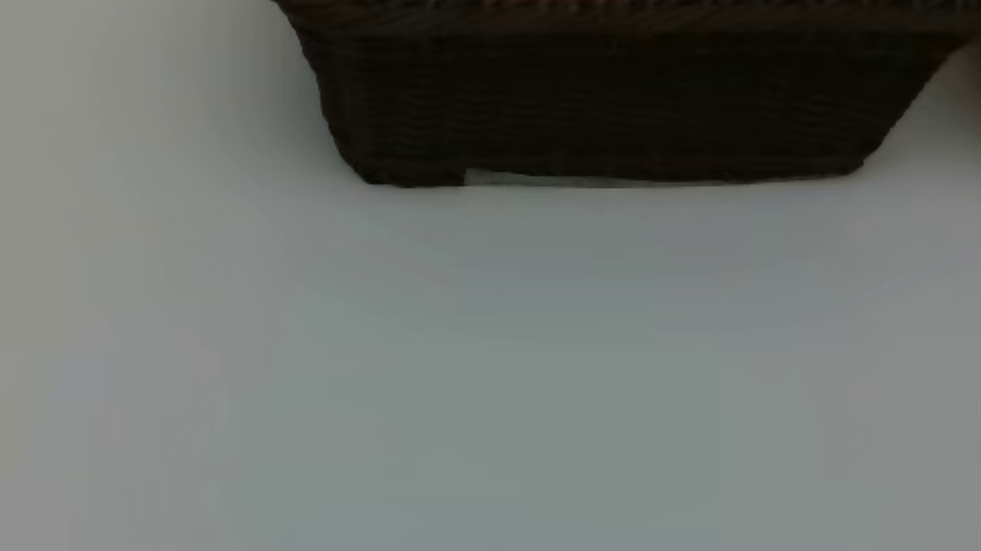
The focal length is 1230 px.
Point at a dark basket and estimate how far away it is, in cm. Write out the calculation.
Position in the image: (734, 71)
Edge pixels: (317, 73), (931, 73)
Size in pixels = 931 - 317 = 614 px
Actual size: about 24.5 cm
Distance = focal length * actual size / size in pixels = 1230 * 24.5 / 614 = 49.1 cm
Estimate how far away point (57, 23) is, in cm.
57.1
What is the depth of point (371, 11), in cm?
44.2
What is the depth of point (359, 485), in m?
0.444
